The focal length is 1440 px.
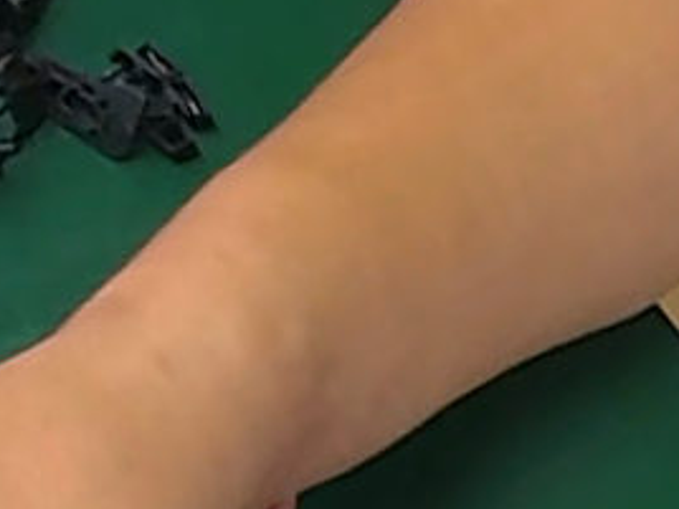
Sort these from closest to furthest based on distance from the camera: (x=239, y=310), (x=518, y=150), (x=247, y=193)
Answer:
(x=239, y=310) → (x=247, y=193) → (x=518, y=150)

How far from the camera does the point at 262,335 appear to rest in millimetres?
237

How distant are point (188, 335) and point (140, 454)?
28mm

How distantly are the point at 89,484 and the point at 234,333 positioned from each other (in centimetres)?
4.4

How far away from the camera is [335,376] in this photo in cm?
25.4

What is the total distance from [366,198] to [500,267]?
0.05 meters

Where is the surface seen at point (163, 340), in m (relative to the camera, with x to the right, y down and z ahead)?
(-0.028, 0.014, 0.228)

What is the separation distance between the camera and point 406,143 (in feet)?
0.92

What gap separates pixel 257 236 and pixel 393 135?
0.141 feet

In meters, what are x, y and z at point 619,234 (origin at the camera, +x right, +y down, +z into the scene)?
(0.061, -0.004, 0.328)

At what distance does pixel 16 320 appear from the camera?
1.153 ft

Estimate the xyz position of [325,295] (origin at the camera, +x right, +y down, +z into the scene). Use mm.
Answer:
(-3, 7, 251)

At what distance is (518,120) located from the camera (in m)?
0.30

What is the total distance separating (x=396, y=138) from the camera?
280mm

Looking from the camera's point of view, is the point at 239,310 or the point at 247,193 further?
the point at 247,193

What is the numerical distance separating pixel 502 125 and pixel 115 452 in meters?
0.13

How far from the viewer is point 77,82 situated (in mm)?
385

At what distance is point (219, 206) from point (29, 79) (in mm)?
138

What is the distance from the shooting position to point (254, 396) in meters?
0.23

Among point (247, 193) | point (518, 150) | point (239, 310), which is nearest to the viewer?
point (239, 310)

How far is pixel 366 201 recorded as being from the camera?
265 millimetres
